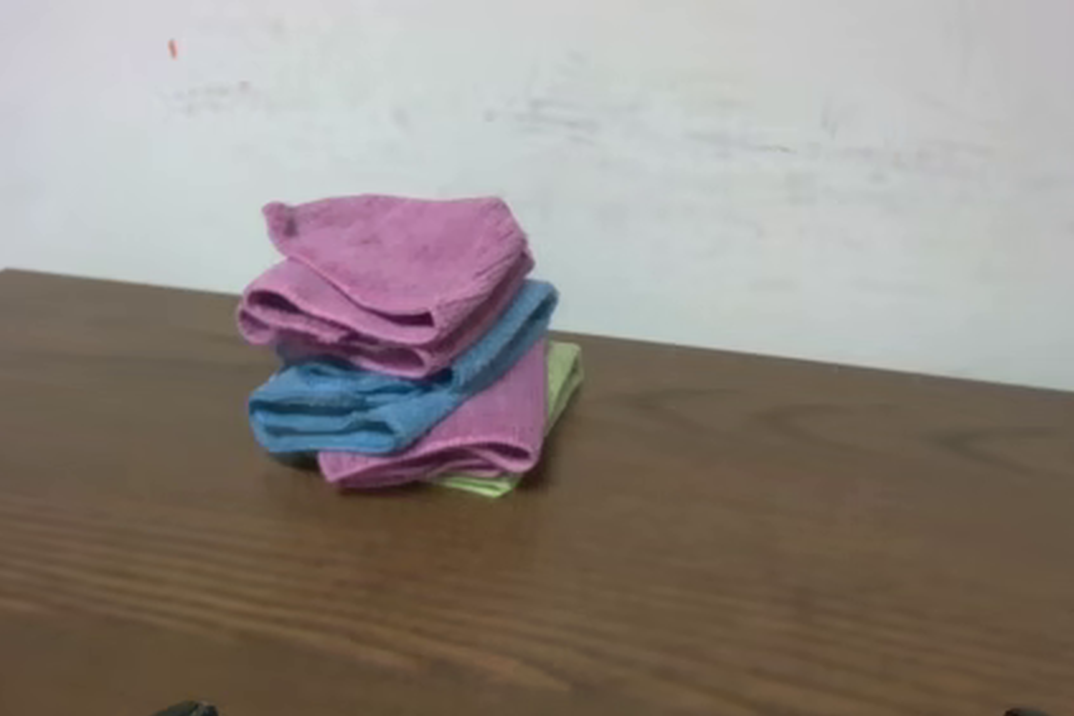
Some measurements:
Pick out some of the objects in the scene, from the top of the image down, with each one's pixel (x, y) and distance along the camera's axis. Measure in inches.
- pink towel: [394, 285]; 15.9 in
- green towel: [564, 377]; 20.1 in
- blue towel: [328, 402]; 15.7 in
- pink towel: [498, 430]; 16.0 in

